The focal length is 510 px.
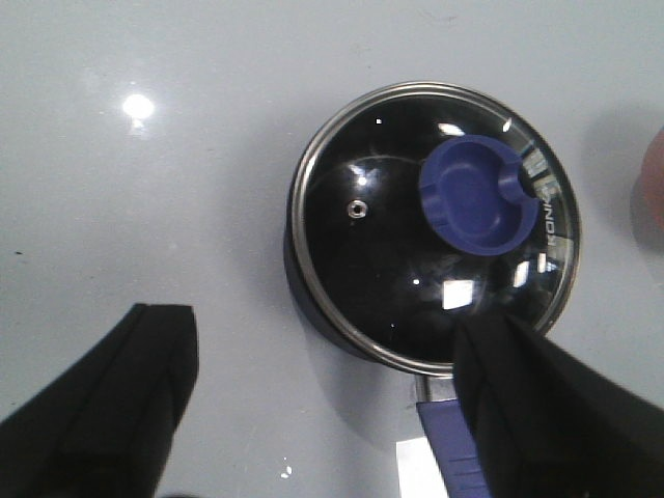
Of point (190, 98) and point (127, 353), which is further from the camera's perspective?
point (190, 98)

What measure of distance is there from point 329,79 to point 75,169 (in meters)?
0.20

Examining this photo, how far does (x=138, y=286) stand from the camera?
0.34 meters

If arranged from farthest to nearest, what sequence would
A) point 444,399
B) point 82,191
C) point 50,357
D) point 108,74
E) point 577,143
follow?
point 577,143
point 108,74
point 82,191
point 50,357
point 444,399

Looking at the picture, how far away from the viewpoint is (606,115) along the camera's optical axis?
449 millimetres

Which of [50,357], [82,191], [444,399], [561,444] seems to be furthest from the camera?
[82,191]

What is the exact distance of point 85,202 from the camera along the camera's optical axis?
34.7cm

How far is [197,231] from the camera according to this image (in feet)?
1.17

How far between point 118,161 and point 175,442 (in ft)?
0.63

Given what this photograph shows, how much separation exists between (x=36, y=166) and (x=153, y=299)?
0.396ft

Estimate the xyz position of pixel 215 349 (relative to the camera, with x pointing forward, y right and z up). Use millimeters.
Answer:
(338, -78, -81)

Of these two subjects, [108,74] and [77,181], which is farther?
[108,74]

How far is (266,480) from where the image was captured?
1.056 ft

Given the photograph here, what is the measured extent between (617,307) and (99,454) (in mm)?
421

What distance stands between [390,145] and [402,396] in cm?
17.3

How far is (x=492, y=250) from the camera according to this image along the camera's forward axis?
9.48 inches

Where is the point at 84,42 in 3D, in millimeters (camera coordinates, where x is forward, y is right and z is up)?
(378, -183, 135)

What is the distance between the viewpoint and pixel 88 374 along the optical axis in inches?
3.32

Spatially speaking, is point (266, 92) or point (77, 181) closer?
point (77, 181)

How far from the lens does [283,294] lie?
1.167 feet

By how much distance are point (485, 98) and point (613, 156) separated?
18.9 centimetres

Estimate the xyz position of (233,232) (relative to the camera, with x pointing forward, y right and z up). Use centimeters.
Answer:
(36.1, -7.0, -0.5)

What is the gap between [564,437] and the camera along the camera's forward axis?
0.254ft
